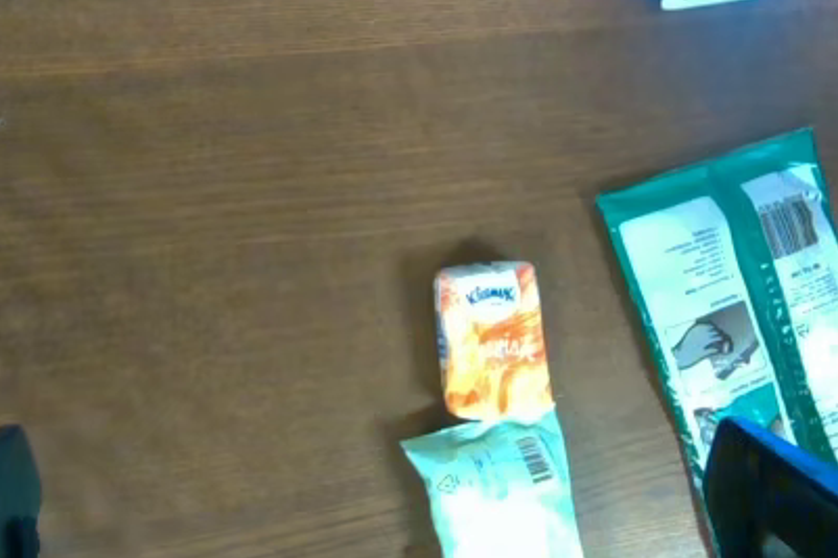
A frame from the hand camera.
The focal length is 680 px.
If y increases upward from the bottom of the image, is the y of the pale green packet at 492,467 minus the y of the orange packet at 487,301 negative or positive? negative
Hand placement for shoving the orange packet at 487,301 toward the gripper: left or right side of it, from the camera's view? right
